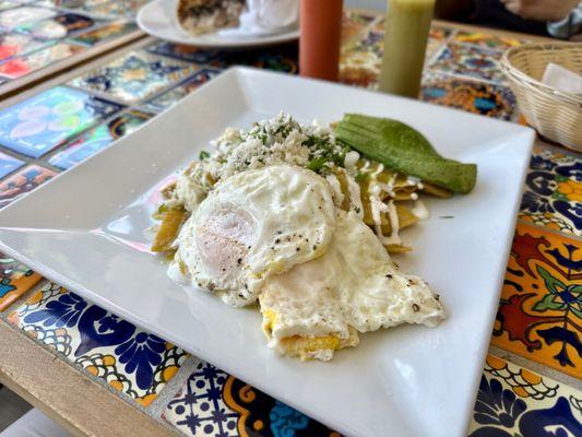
[INFO] camera range to the colorful ceramic tile near x=101, y=342: 370 mm.
[INFO] distance from camera to pixel x=117, y=184: 469 mm.
[INFO] the fried egg near x=342, y=295 camera depth: 369 mm.
[INFO] point-to-point distance the fried egg near x=342, y=295–the colorful ceramic tile near x=101, y=342: 128 mm.
[INFO] pixel x=544, y=350 to pixel x=117, y=184 dist: 282 mm.
[INFO] pixel x=462, y=236 distance from pixel x=46, y=219: 248 mm.
[INFO] measured depth of pixel x=46, y=219: 424 mm.
